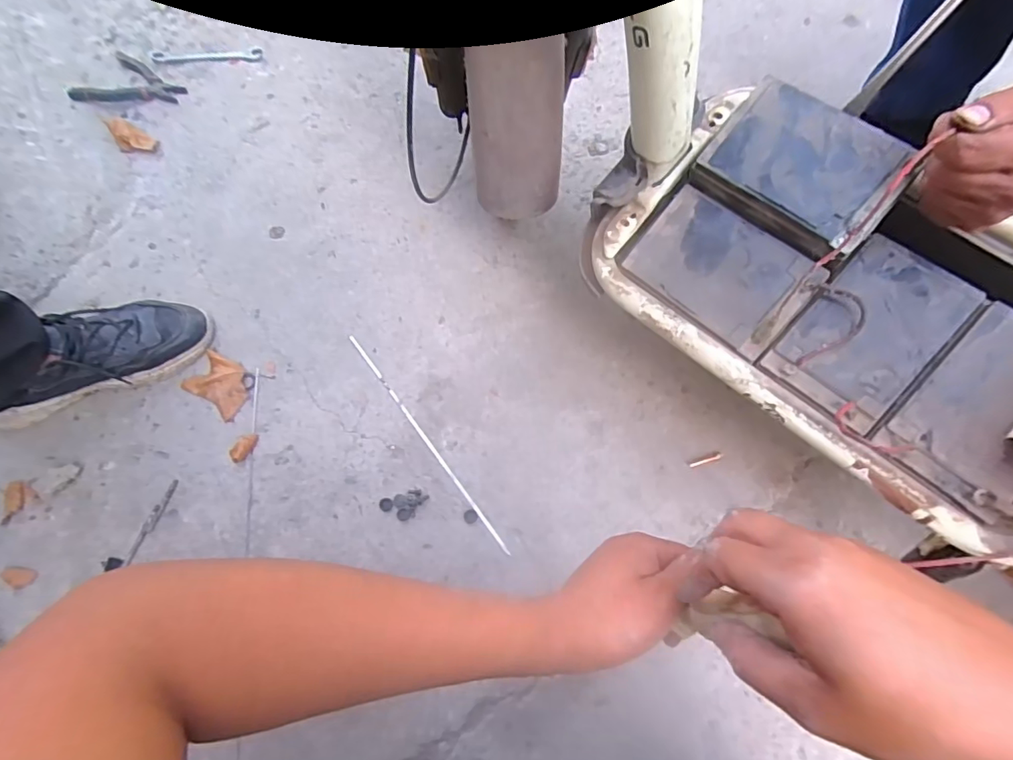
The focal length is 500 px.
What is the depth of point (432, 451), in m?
0.628
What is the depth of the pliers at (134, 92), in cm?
85.6
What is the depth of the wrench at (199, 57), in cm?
89.9
